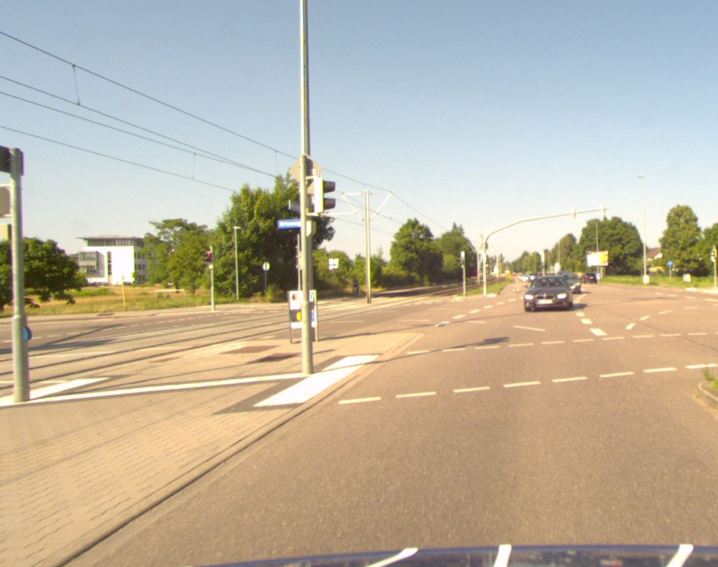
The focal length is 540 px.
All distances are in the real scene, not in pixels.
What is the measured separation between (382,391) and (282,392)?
154 cm

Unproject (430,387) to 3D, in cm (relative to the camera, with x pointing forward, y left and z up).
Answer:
(787, -111, -152)

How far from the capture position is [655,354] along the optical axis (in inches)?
354

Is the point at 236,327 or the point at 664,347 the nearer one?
the point at 664,347

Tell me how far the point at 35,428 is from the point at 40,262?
44561mm

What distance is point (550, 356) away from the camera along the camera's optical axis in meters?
9.73

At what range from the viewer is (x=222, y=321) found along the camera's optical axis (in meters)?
25.8

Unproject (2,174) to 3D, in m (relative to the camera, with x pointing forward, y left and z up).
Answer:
(8.85, 4.55, 1.48)

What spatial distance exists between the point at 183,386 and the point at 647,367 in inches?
297

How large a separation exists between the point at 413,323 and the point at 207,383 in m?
10.0

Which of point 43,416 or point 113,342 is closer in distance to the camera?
point 43,416

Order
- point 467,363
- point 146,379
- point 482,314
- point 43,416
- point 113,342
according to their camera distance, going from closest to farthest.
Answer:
point 43,416 → point 467,363 → point 146,379 → point 113,342 → point 482,314

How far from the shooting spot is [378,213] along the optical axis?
35.2m

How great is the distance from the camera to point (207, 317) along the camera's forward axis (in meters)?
28.5

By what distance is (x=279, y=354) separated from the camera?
12892 millimetres

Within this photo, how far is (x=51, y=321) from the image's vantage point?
30.3 metres

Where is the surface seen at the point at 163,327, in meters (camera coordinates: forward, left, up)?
(24.16, 7.17, -1.72)

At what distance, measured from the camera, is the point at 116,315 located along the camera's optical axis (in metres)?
32.1

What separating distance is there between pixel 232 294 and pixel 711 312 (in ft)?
110

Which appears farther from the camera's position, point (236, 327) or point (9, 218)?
point (236, 327)

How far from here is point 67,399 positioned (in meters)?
9.67

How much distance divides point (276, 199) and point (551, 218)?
21.4 metres

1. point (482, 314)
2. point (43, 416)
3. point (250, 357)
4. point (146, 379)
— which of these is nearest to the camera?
point (43, 416)
